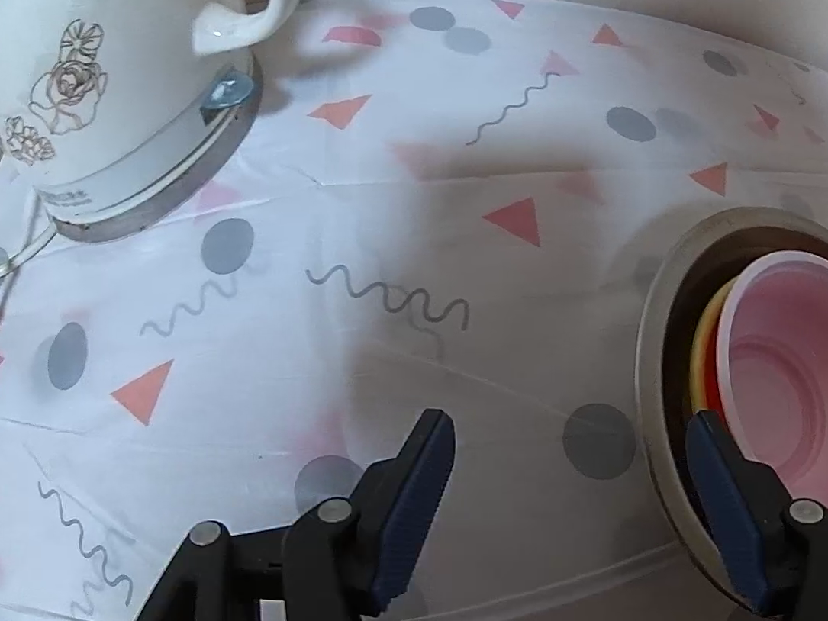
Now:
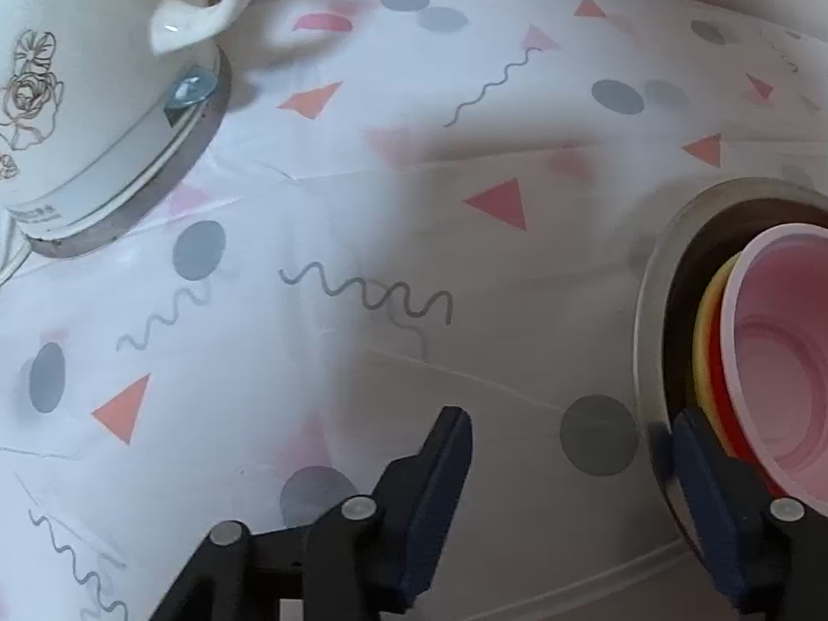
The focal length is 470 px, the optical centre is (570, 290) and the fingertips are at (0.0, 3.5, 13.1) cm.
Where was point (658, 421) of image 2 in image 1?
[656, 431]
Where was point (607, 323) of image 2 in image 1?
[611, 337]
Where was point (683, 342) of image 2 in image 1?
[681, 359]
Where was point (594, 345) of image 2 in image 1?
[599, 358]
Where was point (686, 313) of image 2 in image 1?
[684, 332]
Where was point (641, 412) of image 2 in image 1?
[640, 421]
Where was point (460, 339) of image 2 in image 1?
[475, 345]
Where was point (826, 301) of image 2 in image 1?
[818, 325]
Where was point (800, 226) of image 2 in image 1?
[795, 253]
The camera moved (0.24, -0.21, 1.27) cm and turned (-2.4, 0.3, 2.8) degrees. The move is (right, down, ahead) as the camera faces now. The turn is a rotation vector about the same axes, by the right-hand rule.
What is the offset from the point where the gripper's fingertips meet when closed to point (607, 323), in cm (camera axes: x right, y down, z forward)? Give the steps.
Match in image 1: (611, 337)
Lens distortion: small
Without the rotation = (611, 337) rotated by (2.4, -0.3, -2.8) degrees = (610, 315)
Shift in y = 315 - 323 = -8 px, too small to triangulate
Depth ≈ 18.1 cm
Right of the camera = (x - centre x) * depth / focal length = (607 - 570) * 18.1 / 470 = 1.4 cm
Down from the camera = (y - centre y) * depth / focal length = (323 - 290) * 18.1 / 470 = 1.3 cm
Offset = (right, down, depth) - fingertips = (1.4, 1.3, 18.1) - (0.0, 3.5, 13.1) = (1.4, -2.2, 5.0) cm
Between the fingers? no
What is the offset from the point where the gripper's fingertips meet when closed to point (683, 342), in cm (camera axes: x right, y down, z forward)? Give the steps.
Match in image 1: (681, 359)
Lens distortion: small
Without the rotation = (681, 359) rotated by (2.4, -0.3, -2.8) degrees = (681, 334)
Shift in y = 334 - 342 = -8 px, too small to triangulate
Depth ≈ 13.4 cm
Right of the camera = (x - centre x) * depth / focal length = (683 - 570) * 13.4 / 470 = 3.2 cm
Down from the camera = (y - centre y) * depth / focal length = (342 - 290) * 13.4 / 470 = 1.5 cm
Offset = (right, down, depth) - fingertips = (3.2, 1.5, 13.4) - (0.0, 3.5, 13.1) = (3.2, -2.0, 0.3) cm
Between the fingers? no
